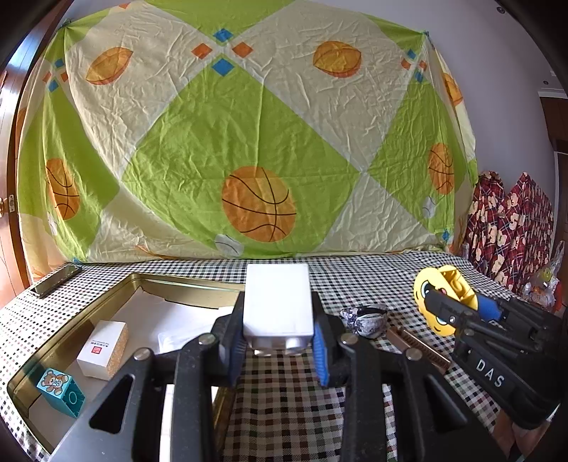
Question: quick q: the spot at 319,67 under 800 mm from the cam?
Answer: Yes.

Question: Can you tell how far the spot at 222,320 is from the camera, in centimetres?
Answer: 9.2

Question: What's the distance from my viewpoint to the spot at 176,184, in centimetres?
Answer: 39.3

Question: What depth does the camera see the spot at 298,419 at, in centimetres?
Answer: 13.8

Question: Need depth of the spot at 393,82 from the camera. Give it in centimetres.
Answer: 40.2

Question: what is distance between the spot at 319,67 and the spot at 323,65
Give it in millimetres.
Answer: 15

